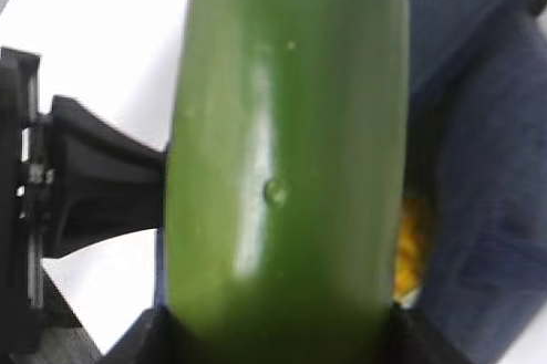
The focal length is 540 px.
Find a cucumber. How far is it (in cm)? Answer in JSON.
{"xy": [287, 168], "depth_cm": 9.3}
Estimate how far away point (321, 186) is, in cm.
9.4
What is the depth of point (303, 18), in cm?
9.1
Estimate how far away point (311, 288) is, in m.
0.10
